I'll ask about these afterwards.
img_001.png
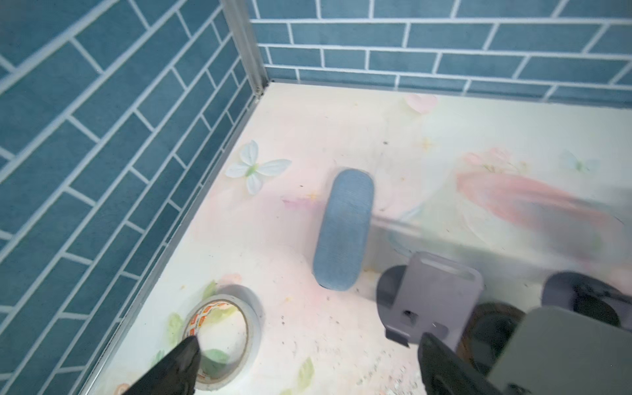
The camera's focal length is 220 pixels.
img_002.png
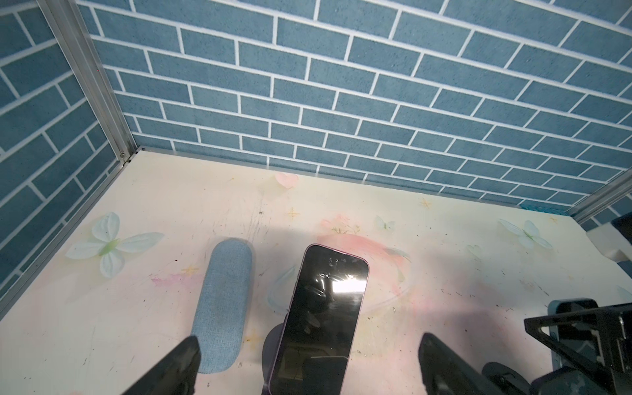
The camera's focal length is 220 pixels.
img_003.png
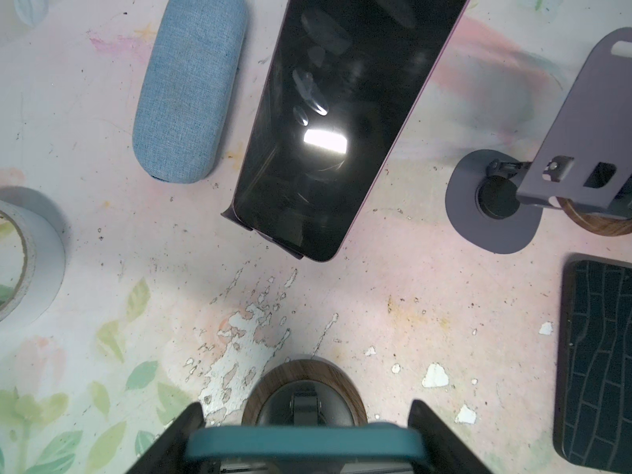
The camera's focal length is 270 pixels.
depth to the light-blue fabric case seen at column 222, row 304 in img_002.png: 27.9 centimeters.
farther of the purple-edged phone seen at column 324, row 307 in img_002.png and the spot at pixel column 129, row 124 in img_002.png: The spot at pixel column 129, row 124 in img_002.png.
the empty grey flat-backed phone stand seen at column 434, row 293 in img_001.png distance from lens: 19.1 centimeters.
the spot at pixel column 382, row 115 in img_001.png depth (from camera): 40.0 centimeters.
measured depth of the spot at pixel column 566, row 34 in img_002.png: 35.4 centimeters.
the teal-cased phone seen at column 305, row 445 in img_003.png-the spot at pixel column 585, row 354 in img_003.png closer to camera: The teal-cased phone seen at column 305, row 445 in img_003.png.
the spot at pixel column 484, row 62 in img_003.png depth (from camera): 26.4 centimeters.
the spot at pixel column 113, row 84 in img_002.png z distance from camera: 41.7 centimeters.
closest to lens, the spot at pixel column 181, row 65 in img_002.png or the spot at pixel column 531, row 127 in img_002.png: The spot at pixel column 181, row 65 in img_002.png.
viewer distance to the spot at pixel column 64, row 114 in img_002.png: 36.6 centimeters.
